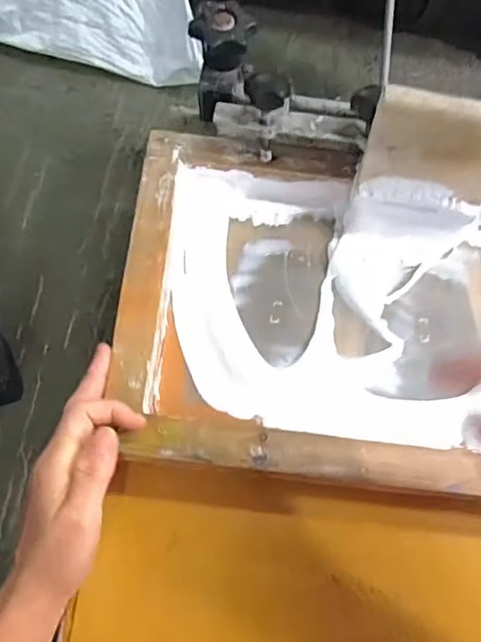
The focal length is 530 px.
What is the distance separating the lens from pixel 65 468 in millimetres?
307

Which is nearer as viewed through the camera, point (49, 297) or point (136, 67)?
point (49, 297)

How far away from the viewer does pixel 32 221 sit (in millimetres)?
531

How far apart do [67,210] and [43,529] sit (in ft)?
1.099

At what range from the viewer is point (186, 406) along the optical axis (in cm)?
38.7

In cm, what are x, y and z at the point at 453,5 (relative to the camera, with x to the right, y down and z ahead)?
(22.6, -32.5, 61.1)

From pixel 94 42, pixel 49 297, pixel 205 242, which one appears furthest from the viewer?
pixel 94 42

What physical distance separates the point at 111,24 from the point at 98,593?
1.746 ft

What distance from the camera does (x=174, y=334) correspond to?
0.414m

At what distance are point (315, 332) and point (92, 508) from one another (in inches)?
8.38

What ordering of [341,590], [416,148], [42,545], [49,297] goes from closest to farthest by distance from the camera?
[42,545]
[341,590]
[416,148]
[49,297]

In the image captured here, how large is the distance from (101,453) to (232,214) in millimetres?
238

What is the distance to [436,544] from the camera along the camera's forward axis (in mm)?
354

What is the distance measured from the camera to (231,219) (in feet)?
1.520

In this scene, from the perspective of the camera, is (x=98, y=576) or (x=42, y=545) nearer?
(x=42, y=545)

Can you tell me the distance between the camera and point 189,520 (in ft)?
1.201

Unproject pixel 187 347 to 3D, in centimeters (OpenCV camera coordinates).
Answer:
(-4.0, 2.2, 40.8)

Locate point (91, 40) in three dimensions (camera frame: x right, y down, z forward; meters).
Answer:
(-0.147, -0.273, 0.590)

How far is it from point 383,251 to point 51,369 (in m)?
0.300

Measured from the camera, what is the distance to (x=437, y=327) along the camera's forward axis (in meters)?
0.424

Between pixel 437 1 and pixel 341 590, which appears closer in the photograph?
pixel 341 590

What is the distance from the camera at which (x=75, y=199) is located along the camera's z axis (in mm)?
544

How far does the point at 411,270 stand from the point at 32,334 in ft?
1.082
